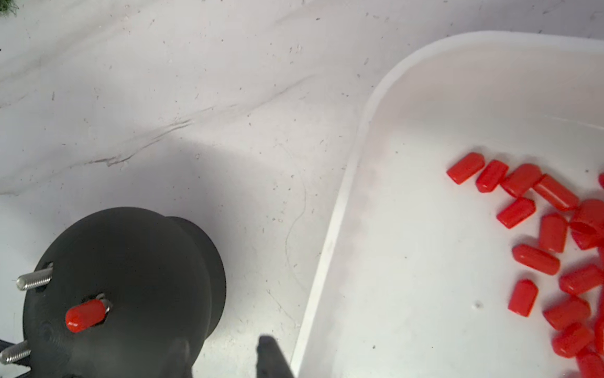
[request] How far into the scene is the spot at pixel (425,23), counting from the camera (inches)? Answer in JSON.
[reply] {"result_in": 9.7}
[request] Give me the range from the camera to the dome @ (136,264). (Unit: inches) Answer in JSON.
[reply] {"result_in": 7.6}
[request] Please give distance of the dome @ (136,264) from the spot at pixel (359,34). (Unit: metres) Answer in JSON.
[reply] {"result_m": 0.204}
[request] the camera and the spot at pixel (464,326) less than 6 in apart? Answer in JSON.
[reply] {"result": false}
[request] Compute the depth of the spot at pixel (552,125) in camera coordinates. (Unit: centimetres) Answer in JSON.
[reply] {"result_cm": 23.0}
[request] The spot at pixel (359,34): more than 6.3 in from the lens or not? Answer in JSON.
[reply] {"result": true}
